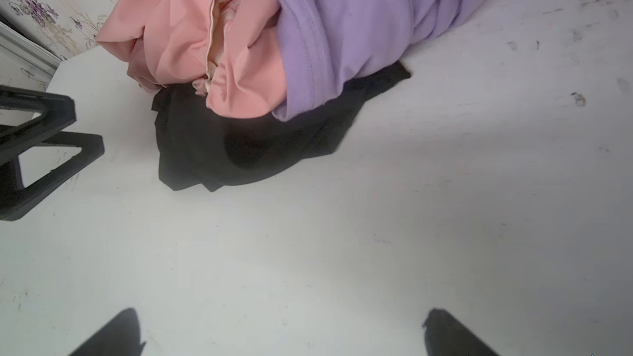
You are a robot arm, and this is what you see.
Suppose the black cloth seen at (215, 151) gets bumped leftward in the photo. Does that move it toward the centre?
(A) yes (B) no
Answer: (B) no
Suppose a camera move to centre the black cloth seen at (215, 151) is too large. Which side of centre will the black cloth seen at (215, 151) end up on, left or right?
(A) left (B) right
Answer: (B) right
